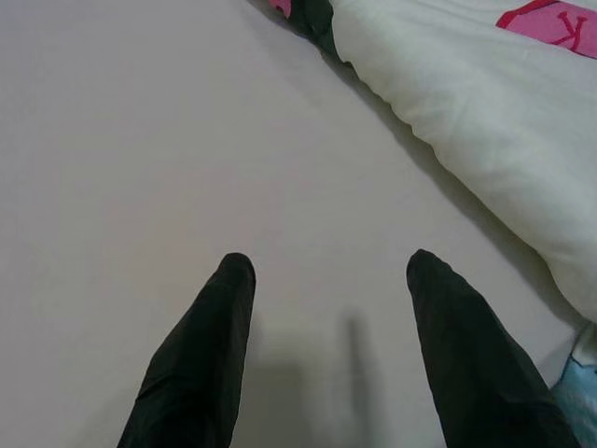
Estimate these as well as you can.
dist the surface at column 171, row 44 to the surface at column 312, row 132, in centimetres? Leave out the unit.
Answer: 16.1
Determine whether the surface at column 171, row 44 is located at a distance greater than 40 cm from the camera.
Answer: No
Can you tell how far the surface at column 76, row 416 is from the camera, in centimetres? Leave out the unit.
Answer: 18.0
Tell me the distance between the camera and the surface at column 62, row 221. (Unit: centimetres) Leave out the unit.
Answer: 23.5
